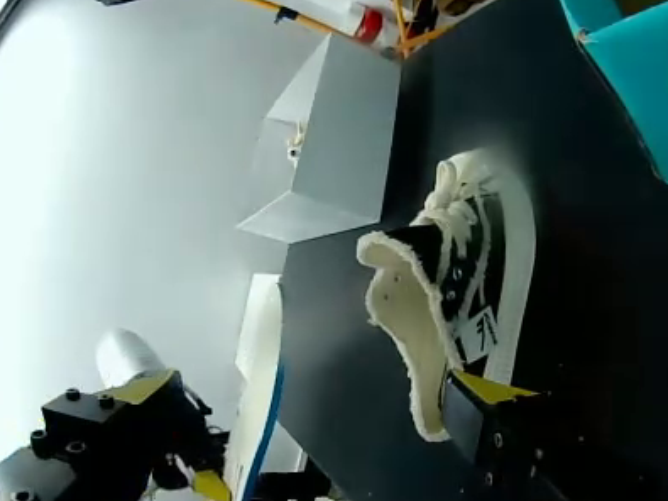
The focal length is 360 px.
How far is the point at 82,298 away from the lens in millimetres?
1289

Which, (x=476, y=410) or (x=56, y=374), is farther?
(x=56, y=374)

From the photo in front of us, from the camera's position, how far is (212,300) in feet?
5.189

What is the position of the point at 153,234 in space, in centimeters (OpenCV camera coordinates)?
(-81.6, -7.4, 146.3)

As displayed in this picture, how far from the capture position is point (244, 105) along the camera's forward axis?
1.673 metres

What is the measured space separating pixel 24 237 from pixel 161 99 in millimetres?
939

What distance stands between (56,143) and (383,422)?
1.746 meters

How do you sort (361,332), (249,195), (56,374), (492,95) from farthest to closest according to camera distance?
(56,374) → (249,195) → (361,332) → (492,95)

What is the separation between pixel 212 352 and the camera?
1568mm

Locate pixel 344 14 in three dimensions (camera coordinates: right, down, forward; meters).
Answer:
(0.087, -1.579, 2.007)

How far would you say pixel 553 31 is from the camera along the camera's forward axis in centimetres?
27.1

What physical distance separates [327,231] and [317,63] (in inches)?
12.00

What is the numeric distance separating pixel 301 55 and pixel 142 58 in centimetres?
89.0

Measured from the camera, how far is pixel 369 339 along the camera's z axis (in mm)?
462

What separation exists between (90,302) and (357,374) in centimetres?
140.3

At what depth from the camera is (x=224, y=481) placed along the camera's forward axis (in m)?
0.266

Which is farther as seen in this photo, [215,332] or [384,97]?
[215,332]

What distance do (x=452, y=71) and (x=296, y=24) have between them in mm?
1802

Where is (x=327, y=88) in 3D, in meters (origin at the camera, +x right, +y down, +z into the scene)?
(-0.008, -0.237, 0.485)

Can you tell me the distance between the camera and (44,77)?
117.4cm

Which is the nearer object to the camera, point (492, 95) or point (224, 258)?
point (492, 95)

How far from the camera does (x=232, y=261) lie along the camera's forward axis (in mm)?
1633

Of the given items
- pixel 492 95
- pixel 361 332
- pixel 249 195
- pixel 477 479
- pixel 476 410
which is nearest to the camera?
pixel 476 410
